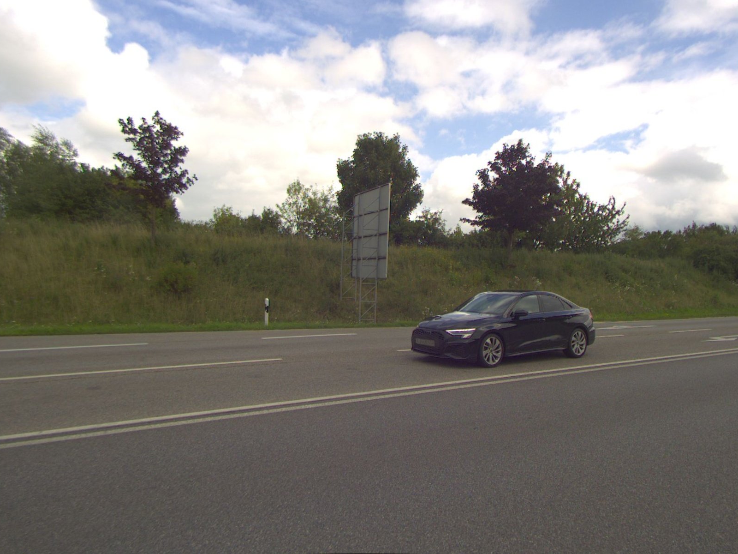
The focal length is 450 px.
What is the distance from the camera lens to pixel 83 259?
1932cm

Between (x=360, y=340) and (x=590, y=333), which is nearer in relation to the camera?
(x=590, y=333)

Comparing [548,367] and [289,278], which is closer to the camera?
[548,367]

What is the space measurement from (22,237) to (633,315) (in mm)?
29414

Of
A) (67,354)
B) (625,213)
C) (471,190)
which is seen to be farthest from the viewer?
(625,213)

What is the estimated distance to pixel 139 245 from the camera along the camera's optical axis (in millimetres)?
21032

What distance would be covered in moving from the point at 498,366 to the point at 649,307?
84.9 ft

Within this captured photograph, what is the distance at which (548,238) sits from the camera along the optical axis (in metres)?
38.8

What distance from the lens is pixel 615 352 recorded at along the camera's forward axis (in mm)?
10191

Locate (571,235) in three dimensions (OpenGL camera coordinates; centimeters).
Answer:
(1854, 364, -4172)

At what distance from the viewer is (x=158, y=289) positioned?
18.5 m

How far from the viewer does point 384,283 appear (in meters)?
23.5

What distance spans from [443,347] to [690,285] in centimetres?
3577

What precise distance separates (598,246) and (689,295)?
8783 millimetres

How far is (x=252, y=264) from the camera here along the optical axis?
70.2 feet

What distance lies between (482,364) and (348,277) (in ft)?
45.0

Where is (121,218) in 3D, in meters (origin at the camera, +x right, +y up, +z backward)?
(-15.24, 3.47, -27.87)

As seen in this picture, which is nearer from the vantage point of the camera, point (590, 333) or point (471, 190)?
point (590, 333)

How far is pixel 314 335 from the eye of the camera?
12376mm

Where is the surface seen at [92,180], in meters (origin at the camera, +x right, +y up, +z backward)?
(-17.32, 5.82, -28.37)

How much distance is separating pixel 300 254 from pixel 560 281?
16.7 meters

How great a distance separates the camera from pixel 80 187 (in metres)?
28.6

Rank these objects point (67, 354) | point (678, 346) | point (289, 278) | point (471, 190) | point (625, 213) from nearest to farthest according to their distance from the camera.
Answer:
point (67, 354), point (678, 346), point (289, 278), point (471, 190), point (625, 213)
